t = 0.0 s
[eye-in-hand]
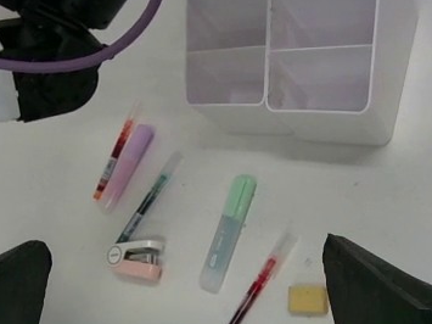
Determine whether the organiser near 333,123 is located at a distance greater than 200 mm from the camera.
Yep.
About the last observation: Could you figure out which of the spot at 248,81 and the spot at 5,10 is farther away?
spot at 5,10
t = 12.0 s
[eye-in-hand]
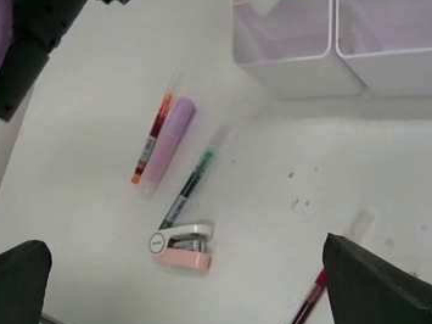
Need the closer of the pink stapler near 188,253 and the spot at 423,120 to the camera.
spot at 423,120
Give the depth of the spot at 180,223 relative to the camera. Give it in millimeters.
492
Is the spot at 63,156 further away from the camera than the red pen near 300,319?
Yep.
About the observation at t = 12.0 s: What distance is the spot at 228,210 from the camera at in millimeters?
462
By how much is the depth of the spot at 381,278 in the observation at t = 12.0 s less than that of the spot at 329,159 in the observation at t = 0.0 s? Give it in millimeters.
356
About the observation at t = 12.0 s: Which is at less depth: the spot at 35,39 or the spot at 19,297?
spot at 19,297
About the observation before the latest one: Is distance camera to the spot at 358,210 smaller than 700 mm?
Yep.
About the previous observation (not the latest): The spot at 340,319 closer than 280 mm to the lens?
Yep.
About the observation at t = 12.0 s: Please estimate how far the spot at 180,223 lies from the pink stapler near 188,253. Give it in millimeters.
53
